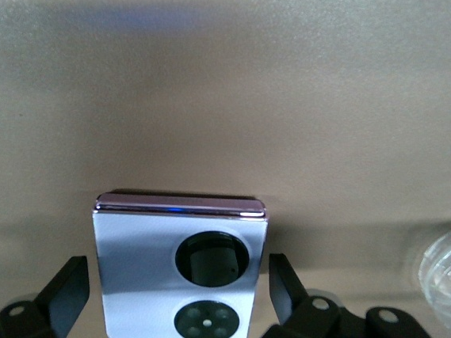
<question>What up/down adjustment of the end effector, in its own frame, centers it on the phone? Give it in centimeters.</question>
<answer>up by 1.9 cm</answer>
<question>From this vantage point, how far off is the phone?
[A] 8.9 cm
[B] 13.0 cm</question>
<answer>B</answer>
